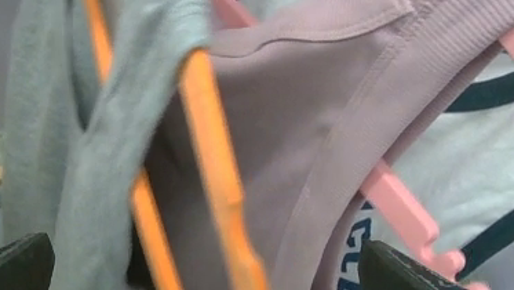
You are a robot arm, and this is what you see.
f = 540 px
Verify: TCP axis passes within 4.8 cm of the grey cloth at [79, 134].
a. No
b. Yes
a
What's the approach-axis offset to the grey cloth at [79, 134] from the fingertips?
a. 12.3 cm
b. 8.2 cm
a
